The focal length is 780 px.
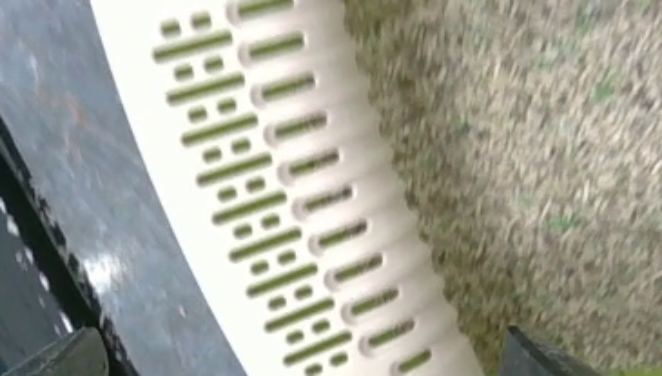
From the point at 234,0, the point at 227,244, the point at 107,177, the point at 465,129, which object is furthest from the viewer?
the point at 107,177

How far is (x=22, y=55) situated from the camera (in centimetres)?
35.7

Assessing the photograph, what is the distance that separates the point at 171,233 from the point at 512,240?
15.8cm

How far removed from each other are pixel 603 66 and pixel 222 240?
13.9 centimetres

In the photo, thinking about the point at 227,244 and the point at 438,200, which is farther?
the point at 438,200

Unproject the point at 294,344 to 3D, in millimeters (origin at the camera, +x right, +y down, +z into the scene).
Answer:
(-12, 52, 255)

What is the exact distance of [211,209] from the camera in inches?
9.77

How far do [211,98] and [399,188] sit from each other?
0.07 metres

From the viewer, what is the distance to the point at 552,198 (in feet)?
0.93

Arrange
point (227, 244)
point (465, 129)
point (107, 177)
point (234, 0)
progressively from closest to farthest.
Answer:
1. point (234, 0)
2. point (227, 244)
3. point (465, 129)
4. point (107, 177)

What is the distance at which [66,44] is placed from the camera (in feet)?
1.15

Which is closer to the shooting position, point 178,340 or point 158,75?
point 158,75

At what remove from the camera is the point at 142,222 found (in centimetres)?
36.6

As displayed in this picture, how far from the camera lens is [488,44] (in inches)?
10.93

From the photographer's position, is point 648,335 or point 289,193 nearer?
point 289,193

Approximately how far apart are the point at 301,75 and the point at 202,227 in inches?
2.31

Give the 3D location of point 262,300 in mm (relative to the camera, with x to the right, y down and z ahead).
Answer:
(-23, 37, 253)

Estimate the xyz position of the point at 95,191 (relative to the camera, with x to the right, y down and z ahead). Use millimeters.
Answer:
(-112, 2, 368)

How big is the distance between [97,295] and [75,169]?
6.5 centimetres

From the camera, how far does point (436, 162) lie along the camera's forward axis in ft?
0.97

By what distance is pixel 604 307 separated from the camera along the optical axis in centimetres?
29.3

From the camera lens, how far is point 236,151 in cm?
24.2

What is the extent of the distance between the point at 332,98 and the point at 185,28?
0.05 metres
